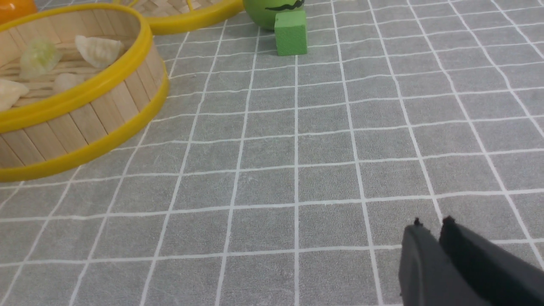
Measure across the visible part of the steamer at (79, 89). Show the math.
Actual size ≈ 14.1 cm
Edges: (28, 94), (168, 82)
Size in the image = √((168 - 28)² + (94 - 82)²) = 141 px
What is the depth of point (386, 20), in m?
0.476
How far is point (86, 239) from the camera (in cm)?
28.6
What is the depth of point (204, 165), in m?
0.329
